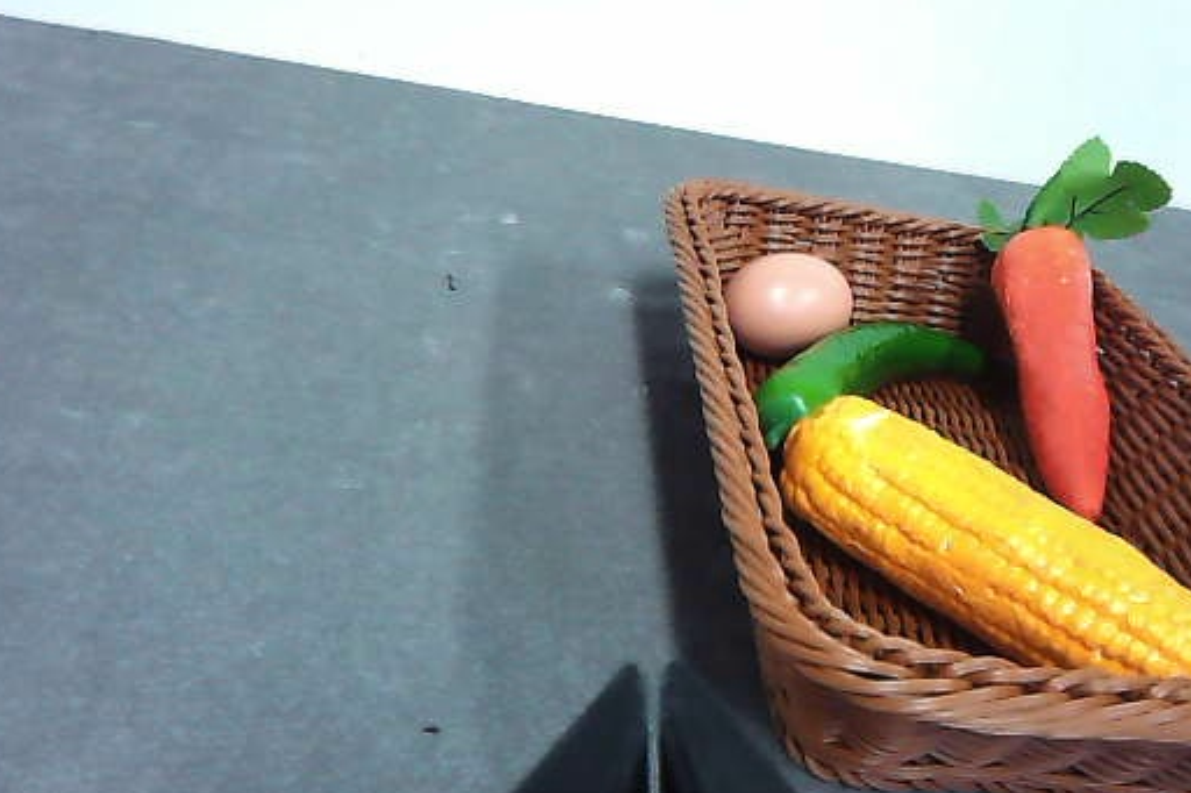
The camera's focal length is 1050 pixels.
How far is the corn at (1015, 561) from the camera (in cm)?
30.3
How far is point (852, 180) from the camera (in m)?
0.72
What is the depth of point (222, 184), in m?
0.51
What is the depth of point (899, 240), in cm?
47.4
